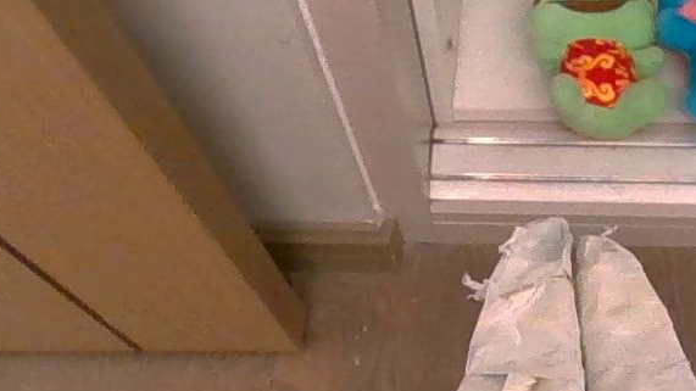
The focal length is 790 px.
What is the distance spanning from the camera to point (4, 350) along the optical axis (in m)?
0.819

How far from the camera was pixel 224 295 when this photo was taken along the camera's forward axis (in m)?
0.658

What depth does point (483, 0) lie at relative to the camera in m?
0.875

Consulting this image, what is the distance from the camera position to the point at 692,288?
0.733 metres

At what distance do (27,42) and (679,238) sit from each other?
1.955 feet

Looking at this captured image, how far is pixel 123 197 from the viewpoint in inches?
20.86

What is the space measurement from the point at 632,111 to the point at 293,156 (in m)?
0.306

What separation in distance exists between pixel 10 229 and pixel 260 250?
175mm

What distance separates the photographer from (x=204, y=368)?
2.638 feet

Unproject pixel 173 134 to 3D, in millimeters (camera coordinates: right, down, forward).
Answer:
(-103, -35, 517)

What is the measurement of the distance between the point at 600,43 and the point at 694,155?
0.465ft

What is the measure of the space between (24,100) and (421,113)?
1.228 feet

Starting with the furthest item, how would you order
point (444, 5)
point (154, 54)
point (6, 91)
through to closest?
point (444, 5) → point (154, 54) → point (6, 91)

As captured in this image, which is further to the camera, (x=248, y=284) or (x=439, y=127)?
(x=439, y=127)

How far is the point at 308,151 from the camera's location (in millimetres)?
675

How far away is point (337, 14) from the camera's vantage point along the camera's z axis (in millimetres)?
541

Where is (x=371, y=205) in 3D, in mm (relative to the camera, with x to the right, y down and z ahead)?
(24, 10, 751)

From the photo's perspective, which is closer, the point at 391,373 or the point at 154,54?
the point at 154,54

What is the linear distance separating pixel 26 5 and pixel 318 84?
24.6 cm

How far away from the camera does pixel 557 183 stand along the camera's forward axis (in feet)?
2.458

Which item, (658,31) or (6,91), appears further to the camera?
(658,31)

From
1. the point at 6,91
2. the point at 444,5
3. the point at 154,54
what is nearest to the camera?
the point at 6,91

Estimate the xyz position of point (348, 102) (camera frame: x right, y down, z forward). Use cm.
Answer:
(0.3, -6.9, 62.2)
